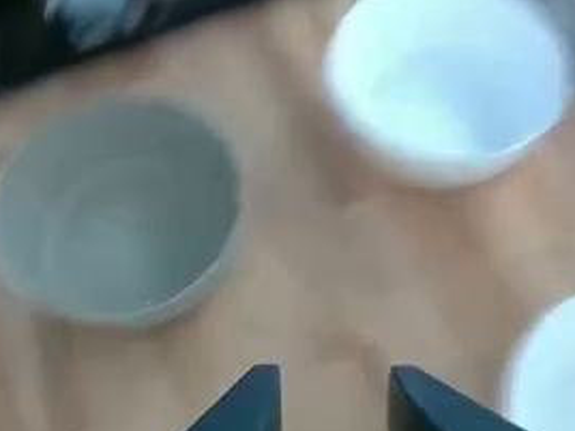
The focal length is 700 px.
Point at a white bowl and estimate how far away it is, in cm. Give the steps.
Position in the image: (451, 61)
Opposite edges: (358, 134), (542, 7)
Size in pixels = sqrt((542 - 358)^2 + (134 - 7)^2) = 224 px
True size: about 15.9 cm
Distance from the camera = focal length * true size / size in pixels = 700 * 15.9 / 224 = 49.7 cm
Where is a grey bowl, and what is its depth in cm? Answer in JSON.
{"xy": [119, 191], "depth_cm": 50.2}
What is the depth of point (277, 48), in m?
0.558
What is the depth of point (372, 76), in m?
0.518
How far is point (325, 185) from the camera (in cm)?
50.0
